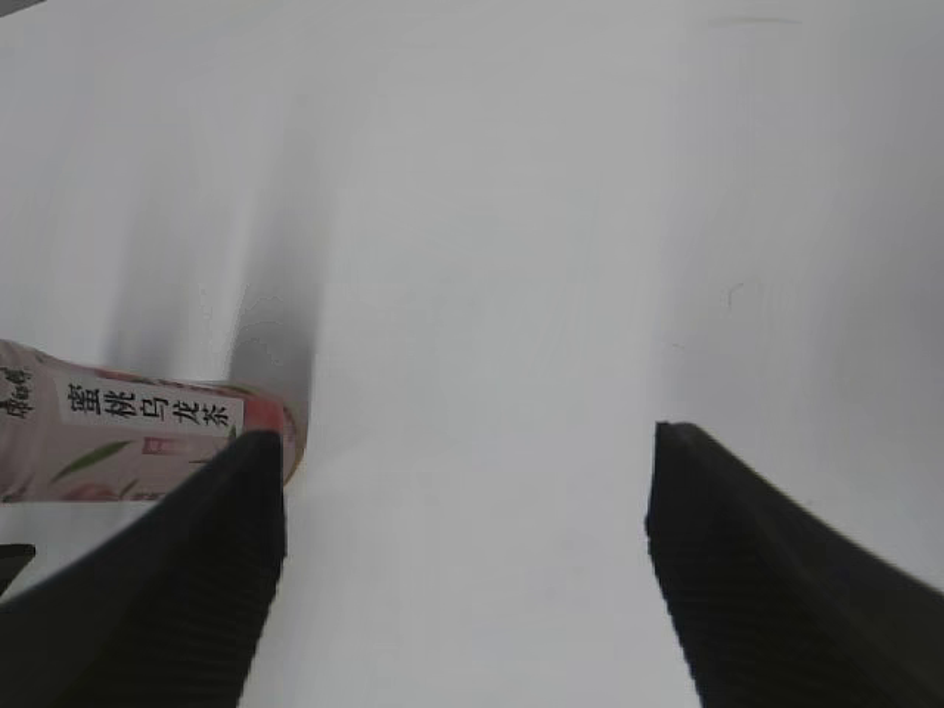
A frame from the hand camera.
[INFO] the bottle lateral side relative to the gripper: left
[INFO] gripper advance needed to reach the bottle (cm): 15
